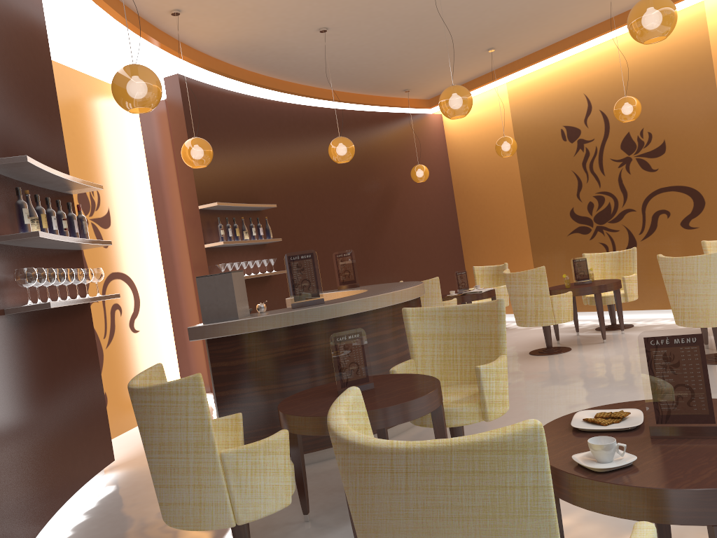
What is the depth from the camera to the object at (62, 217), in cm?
440.6
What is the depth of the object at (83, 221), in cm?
474.5
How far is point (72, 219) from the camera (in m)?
4.545
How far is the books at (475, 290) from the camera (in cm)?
893.3
